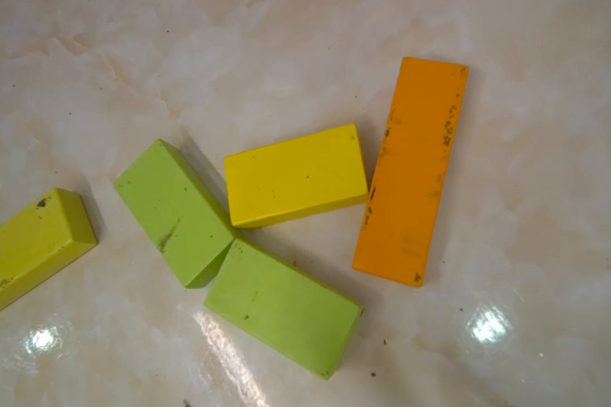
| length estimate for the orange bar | 8.7 cm. |
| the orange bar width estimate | 2.8 cm. |
